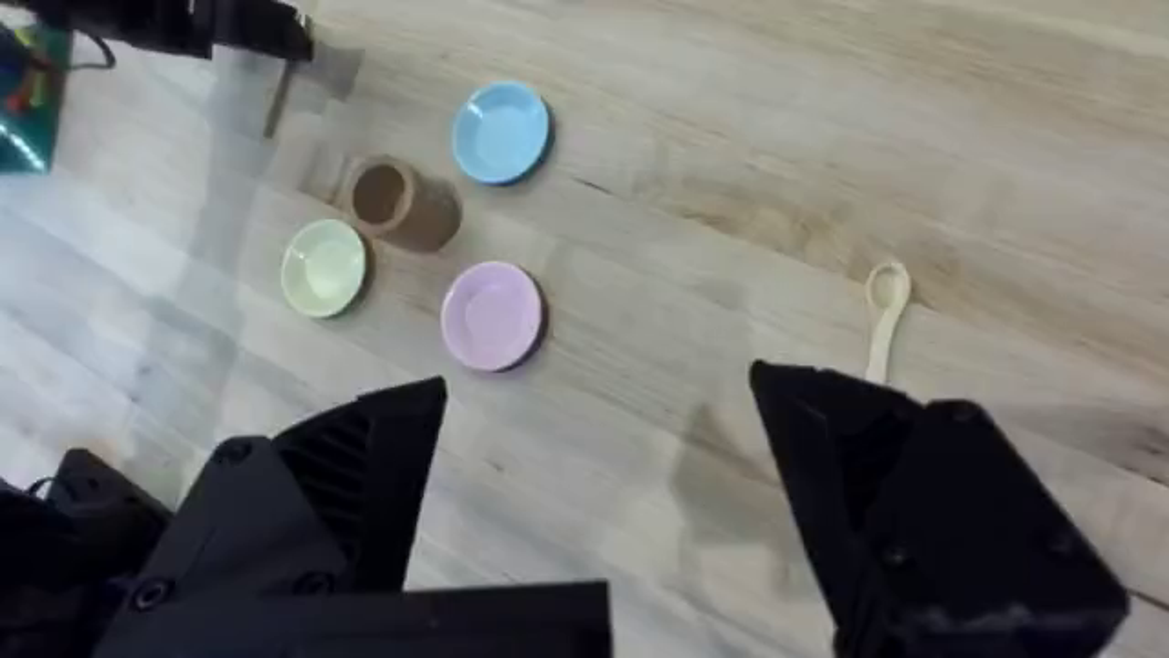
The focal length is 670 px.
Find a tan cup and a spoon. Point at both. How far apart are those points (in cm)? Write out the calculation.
Tan cup: at (399, 203), depth ≈ 49.3 cm
Spoon: at (890, 284), depth ≈ 40.4 cm
Offset across the image ≈ 32.9 cm
Depth offset = 49.3 - 40.4 = 8.9 cm
Total distance = sqrt(offset across the image^2 + depth offset^2) = sqrt(32.9^2 + 8.9^2) = 34.1 cm
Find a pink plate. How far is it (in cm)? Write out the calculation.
Position in the image: (494, 307)
Edges: (493, 262), (493, 370)
Size in the image = 370 - 262 = 108 px
Actual size ≈ 7.8 cm
Distance = focal length * actual size / size in the image = 670 * 7.8 / 108 = 48.4 cm
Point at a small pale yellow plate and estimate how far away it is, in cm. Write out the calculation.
Position in the image: (322, 271)
Edges: (324, 220), (324, 317)
Size in the image = 317 - 220 = 97 px
Actual size ≈ 7.9 cm
Distance = focal length * actual size / size in the image = 670 * 7.9 / 97 = 54.6 cm
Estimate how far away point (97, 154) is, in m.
0.65
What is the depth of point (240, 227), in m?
0.58
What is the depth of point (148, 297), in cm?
59.9
